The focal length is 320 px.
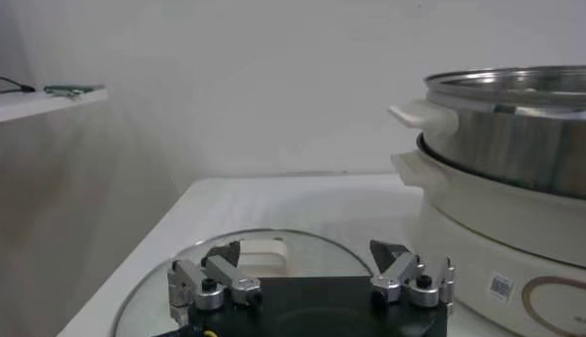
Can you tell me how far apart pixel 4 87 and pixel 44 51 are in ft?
0.37

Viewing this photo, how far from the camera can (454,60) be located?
2.029ft

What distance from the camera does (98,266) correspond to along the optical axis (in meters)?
0.82

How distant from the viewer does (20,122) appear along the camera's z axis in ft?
2.32

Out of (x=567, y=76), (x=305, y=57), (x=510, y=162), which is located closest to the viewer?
(x=510, y=162)

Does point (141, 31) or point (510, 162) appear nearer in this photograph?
point (510, 162)

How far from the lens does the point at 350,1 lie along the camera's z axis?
0.59m

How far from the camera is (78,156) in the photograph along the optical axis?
727 mm

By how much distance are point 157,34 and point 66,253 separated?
603 millimetres

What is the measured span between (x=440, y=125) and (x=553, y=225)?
11.3 centimetres

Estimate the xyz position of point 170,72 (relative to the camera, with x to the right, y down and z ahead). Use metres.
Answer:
(-0.250, -0.196, 0.658)

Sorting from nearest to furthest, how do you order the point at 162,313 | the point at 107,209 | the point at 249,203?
the point at 162,313 < the point at 249,203 < the point at 107,209

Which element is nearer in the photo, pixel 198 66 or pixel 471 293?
pixel 471 293

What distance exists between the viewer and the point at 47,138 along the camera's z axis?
717 millimetres

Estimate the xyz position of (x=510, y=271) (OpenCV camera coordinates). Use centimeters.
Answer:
(18.4, 8.7, 27.2)

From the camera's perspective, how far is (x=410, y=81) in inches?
25.01

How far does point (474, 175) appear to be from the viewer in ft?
0.90

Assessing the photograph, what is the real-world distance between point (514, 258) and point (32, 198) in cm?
95.7

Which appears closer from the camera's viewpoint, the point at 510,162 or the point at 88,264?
the point at 510,162

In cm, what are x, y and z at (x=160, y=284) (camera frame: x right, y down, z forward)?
(-16.0, 13.9, 38.5)

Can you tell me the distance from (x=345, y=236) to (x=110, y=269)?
670 millimetres

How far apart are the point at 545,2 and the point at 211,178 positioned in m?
0.72

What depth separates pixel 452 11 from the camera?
1.936ft
